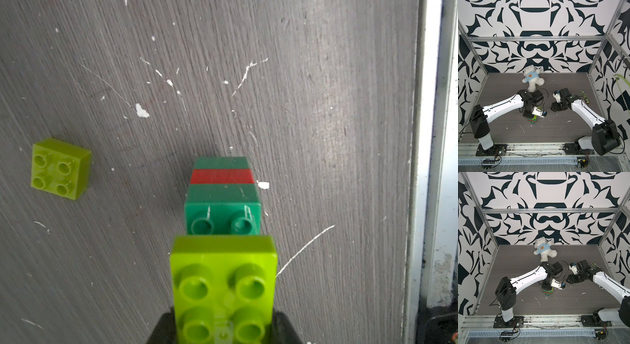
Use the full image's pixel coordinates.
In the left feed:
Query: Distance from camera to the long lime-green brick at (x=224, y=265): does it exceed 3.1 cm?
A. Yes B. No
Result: A. Yes
